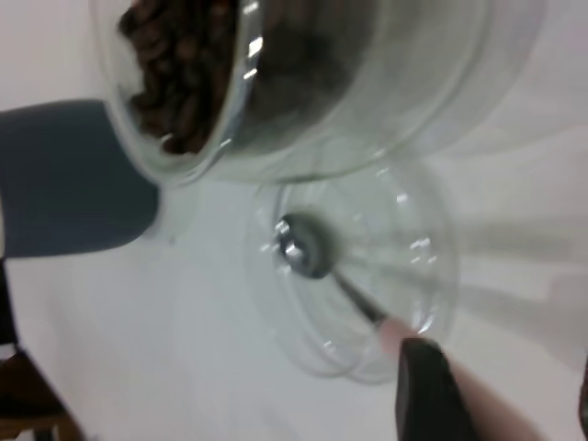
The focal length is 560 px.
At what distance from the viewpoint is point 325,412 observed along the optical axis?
242mm

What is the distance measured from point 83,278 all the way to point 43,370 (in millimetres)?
333

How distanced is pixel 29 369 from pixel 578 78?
2190 mm

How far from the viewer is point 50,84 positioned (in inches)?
19.85

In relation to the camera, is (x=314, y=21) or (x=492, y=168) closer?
(x=314, y=21)

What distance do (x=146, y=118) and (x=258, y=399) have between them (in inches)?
7.26

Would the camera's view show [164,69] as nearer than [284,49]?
No

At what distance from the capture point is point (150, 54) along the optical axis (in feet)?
0.47

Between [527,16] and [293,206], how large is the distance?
0.380 feet

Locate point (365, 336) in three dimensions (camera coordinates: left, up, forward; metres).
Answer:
(-0.029, -0.042, 0.211)

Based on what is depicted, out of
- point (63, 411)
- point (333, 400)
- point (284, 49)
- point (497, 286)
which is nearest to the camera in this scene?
point (284, 49)

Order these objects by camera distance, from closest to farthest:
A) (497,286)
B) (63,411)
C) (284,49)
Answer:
(284,49), (497,286), (63,411)

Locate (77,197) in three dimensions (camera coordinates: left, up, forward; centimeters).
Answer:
(11.7, 1.6, 31.0)

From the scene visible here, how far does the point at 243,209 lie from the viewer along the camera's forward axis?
0.878ft

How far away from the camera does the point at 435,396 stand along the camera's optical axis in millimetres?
97

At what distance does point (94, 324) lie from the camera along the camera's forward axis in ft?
1.72

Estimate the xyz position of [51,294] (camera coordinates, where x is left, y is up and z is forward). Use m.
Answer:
(0.275, -0.079, 0.652)

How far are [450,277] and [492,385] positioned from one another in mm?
34

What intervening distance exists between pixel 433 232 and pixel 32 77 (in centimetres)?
49.8

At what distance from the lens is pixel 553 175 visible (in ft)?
0.47

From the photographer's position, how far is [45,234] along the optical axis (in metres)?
0.31

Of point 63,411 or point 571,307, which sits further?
point 63,411

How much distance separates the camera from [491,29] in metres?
0.15
